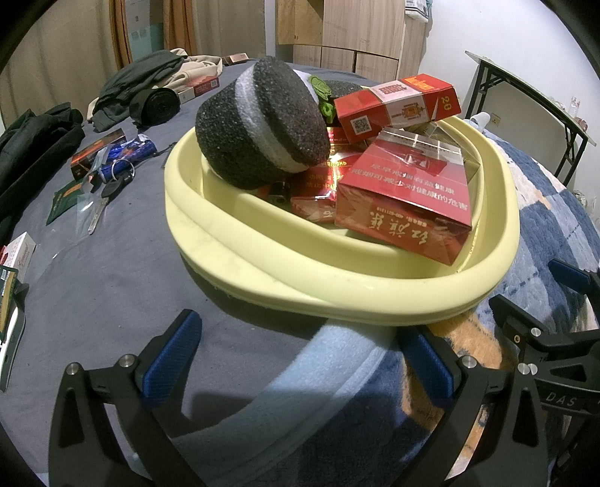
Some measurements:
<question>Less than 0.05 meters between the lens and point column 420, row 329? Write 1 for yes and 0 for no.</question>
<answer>0</answer>
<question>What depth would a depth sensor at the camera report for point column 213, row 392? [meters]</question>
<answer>About 0.083 meters</answer>
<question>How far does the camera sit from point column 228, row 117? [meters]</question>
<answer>About 0.087 meters</answer>
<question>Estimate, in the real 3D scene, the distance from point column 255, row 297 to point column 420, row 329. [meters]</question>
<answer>About 0.071 meters</answer>
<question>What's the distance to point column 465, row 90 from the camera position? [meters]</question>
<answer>About 1.132 meters</answer>
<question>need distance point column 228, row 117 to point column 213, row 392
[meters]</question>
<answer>About 0.122 meters</answer>
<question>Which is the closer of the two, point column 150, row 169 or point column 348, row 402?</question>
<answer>Point column 348, row 402</answer>
